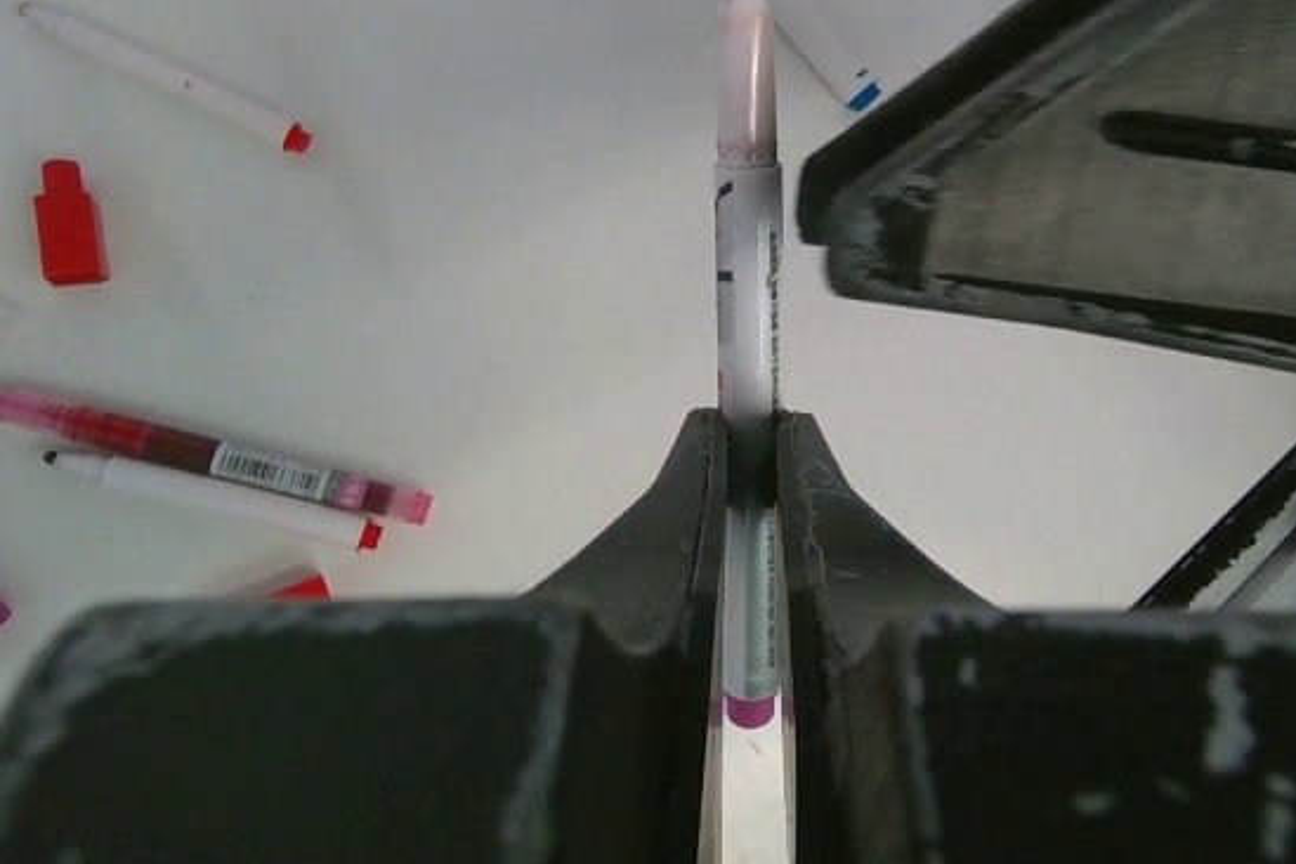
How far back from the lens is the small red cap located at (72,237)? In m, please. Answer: 0.247
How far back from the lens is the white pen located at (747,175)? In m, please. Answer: 0.106
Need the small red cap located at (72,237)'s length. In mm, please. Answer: 36
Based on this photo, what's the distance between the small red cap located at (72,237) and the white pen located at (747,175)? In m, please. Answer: 0.234
